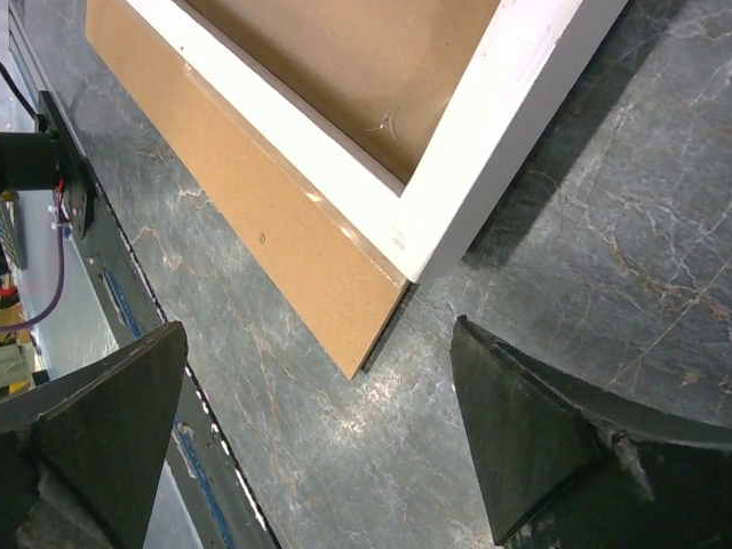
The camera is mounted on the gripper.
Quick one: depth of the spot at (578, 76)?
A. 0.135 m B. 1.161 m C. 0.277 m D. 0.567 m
A. 0.135 m
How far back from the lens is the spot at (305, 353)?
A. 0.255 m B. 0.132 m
A. 0.255 m
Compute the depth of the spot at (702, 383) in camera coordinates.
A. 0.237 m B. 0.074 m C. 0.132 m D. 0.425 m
C. 0.132 m
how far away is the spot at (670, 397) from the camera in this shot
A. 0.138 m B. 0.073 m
A. 0.138 m
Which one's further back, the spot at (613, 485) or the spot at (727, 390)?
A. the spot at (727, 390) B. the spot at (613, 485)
A. the spot at (727, 390)
